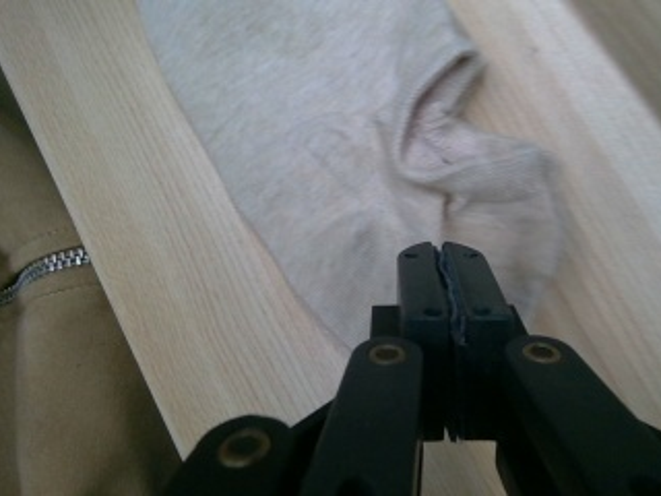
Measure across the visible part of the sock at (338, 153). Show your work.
Physical span ≈ 8.8 cm
Endpoints: (241, 216), (479, 63)
Span in the image = √((479 − 241)² + (216 − 63)²) = 283 px
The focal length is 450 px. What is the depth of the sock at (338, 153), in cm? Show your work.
Depth = focal length × physical span / span in the image = 450 × 8.8 / 283 = 14.0 cm
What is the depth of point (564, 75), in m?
0.130
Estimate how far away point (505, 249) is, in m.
0.129
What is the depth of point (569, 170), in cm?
12.8
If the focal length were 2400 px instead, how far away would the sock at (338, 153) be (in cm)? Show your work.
Depth = focal length × physical span / span in the image = 2400 × 8.8 / 283 = 74.6 cm
